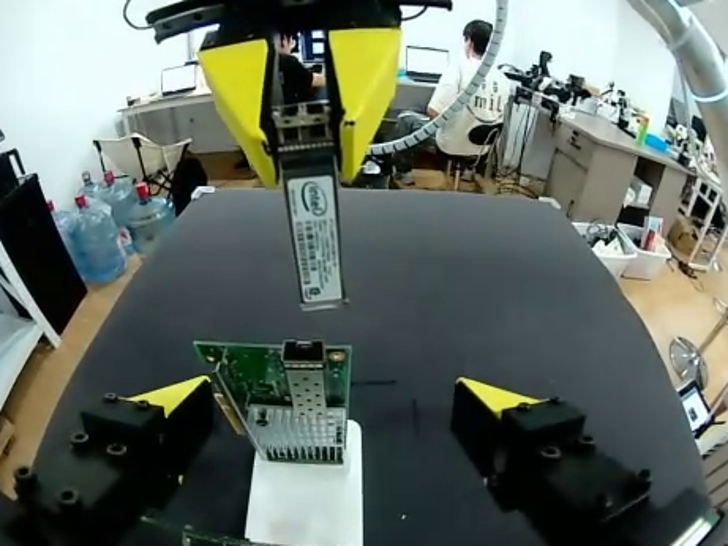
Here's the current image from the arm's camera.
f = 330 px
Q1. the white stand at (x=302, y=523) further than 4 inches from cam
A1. yes

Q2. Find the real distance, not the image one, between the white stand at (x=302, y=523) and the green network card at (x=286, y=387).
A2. 4.9 inches

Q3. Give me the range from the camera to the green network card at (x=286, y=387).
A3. 5.5 inches

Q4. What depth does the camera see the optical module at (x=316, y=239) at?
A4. 3.4 inches

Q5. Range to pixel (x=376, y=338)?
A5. 12.7 inches

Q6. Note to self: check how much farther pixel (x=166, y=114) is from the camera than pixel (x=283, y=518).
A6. 89.1 inches

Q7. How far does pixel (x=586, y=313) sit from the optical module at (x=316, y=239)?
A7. 16.0 inches

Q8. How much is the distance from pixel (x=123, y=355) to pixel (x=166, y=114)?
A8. 122.2 inches

